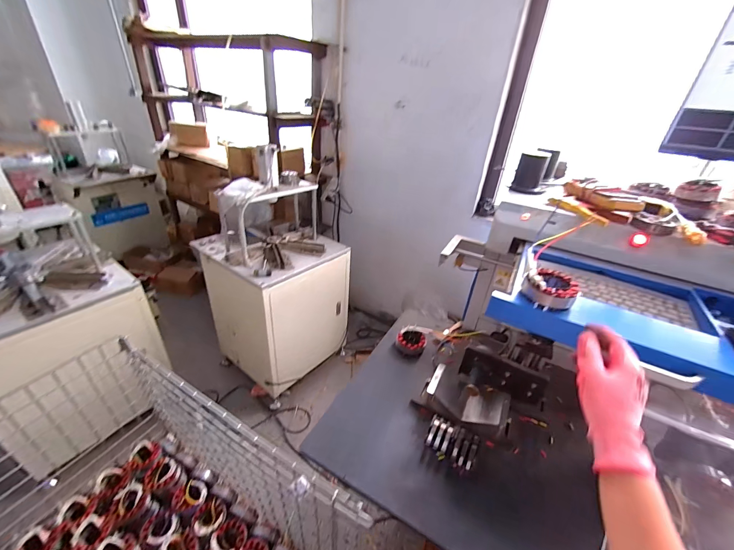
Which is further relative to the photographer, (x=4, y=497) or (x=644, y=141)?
(x=644, y=141)

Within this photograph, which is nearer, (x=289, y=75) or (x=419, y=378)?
(x=419, y=378)

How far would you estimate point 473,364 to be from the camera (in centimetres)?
78.2

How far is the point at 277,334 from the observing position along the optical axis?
141.0 centimetres

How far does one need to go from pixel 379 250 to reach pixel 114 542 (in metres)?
1.727

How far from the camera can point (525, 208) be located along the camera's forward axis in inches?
29.86

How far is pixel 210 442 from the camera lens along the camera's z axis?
83.9 cm

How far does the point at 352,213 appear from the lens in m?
2.028

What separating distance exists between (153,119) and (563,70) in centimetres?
255.0

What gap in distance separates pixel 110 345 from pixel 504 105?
5.510ft

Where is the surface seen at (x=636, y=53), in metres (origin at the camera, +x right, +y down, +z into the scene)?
(1.005, -0.830, 1.159)

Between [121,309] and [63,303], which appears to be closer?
[63,303]

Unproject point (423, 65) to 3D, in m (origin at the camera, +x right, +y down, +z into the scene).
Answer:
(0.264, -0.988, 1.457)

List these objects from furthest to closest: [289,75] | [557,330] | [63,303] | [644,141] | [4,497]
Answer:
[289,75] → [644,141] → [63,303] → [4,497] → [557,330]

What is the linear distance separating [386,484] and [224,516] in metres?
0.606

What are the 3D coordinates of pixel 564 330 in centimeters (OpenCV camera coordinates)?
(33.3, 9.3, 52.3)

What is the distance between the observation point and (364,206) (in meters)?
2.000

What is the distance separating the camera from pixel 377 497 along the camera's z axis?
0.608m

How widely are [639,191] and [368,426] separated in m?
0.959

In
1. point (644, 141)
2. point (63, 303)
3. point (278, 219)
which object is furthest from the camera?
point (278, 219)

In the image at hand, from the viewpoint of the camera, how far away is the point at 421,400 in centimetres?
76.2

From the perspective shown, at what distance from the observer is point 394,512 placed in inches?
23.24

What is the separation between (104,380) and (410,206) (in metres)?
1.612
